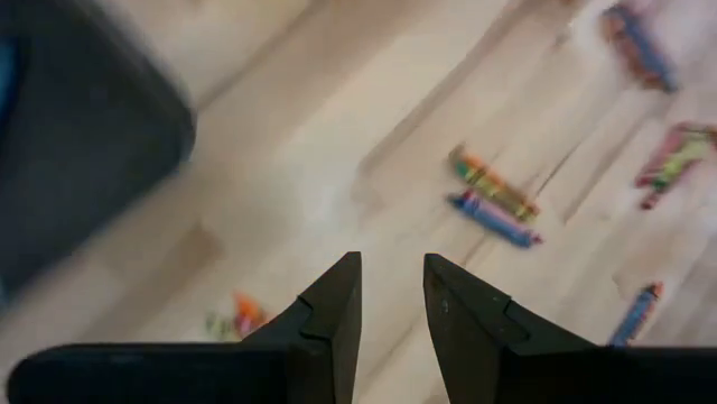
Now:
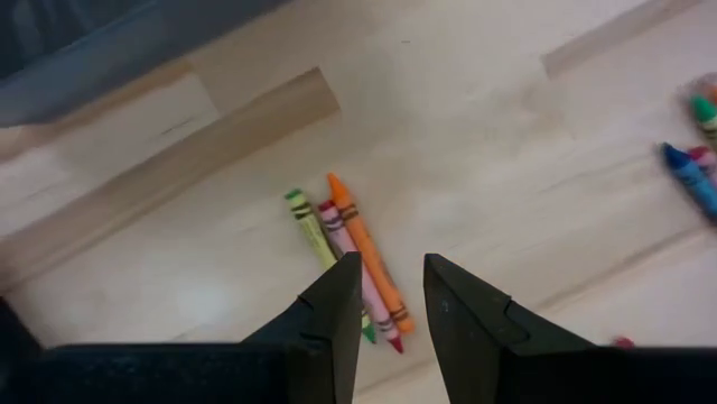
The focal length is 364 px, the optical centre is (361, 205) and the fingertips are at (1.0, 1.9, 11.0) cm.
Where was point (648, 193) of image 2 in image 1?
[450, 227]
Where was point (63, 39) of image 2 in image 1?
out of view
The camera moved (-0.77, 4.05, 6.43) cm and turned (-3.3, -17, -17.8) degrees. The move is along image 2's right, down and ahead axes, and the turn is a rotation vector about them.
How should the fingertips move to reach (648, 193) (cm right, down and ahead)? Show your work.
In image 1: (450, 227)
Lens distortion: small
Without the rotation = (450, 227) rotated by (3.3, 17, 17.8) degrees = (565, 255)
Disparity in x = 565 - 648 = -83 px
Pixels from centre = 565 - 361 = 204 px
Depth = (focal length · move right - pixels from centre · move ahead) / disparity = (364 · (-0.77) - 204 · 6.43) / (-83) = (-280.28 - 1311.72) / (-83) = -1592 / (-83) = 19.2 cm
Right of the camera ≈ 15.3 cm
Down from the camera ≈ -0.6 cm
From the fingertips = (right, down, depth) - fingertips = (15.3, -0.6, 19.2) - (1.0, 1.9, 11.0) = (14.3, -2.5, 8.2) cm
Between the fingers? no
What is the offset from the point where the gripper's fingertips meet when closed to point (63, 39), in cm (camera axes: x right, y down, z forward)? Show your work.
In image 1: out of view, so can't triangulate
Estimated depth ≈ 16.2 cm
Right of the camera ≈ -13.5 cm
Down from the camera ≈ -7.5 cm
From the fingertips = (right, down, depth) - fingertips = (-13.5, -7.5, 16.2) - (1.0, 1.9, 11.0) = (-14.5, -9.4, 5.2) cm
Between the fingers? no
